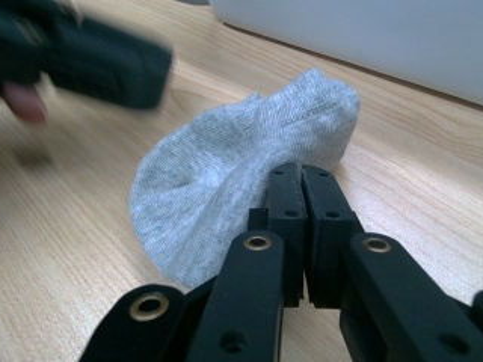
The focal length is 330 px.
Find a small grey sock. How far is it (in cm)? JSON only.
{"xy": [201, 177], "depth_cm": 11.4}
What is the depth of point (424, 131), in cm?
15.1
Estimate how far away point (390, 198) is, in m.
0.134
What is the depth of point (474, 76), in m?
0.141
